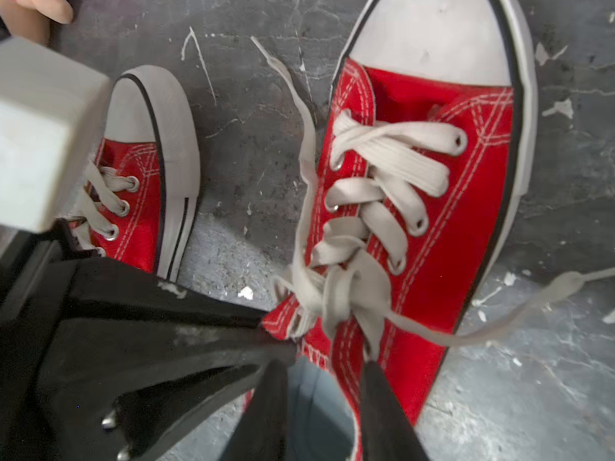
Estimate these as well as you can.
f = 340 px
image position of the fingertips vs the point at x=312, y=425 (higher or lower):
higher
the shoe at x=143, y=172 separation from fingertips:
183 millimetres
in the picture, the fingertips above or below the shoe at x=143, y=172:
below
